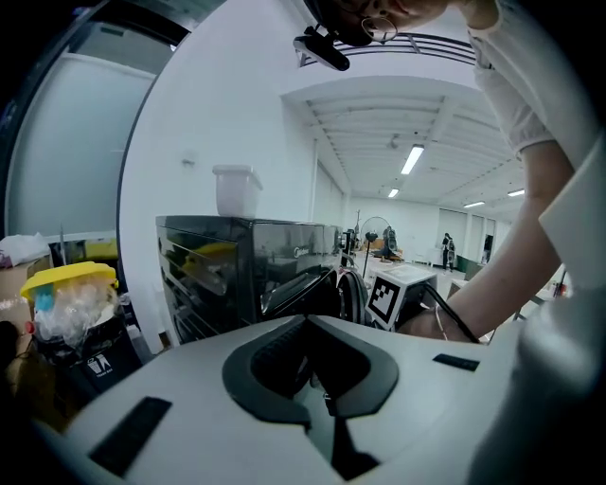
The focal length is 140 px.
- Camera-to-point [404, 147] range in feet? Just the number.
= 7.0
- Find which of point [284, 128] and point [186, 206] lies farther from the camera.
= point [284, 128]
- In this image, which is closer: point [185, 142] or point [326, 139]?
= point [185, 142]
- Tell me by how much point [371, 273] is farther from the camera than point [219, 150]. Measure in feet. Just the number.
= 7.9
